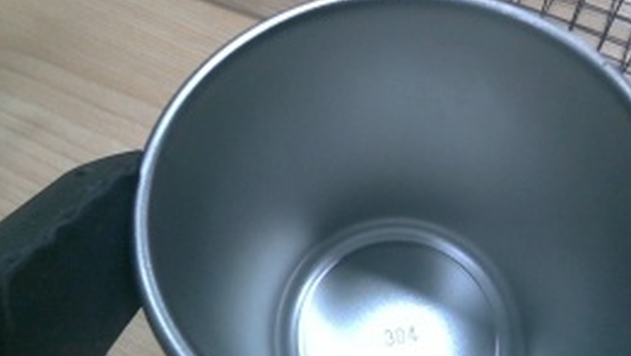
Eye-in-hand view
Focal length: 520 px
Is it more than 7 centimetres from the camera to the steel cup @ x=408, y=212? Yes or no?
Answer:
yes
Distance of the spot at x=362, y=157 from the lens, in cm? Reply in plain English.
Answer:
Along the camera's viewing axis, the spot at x=362, y=157 is 11.2 centimetres out.
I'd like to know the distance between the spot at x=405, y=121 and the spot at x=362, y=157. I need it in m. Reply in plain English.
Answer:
Between the spot at x=405, y=121 and the spot at x=362, y=157, the distance is 0.013 metres.
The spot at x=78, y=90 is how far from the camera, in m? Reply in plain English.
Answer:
From where the picture was taken, the spot at x=78, y=90 is about 0.246 metres away.
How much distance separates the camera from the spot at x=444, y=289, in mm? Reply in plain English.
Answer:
Along the camera's viewing axis, the spot at x=444, y=289 is 116 millimetres out.
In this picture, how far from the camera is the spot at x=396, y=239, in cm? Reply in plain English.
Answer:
In this image, the depth of the spot at x=396, y=239 is roughly 12.4 centimetres.
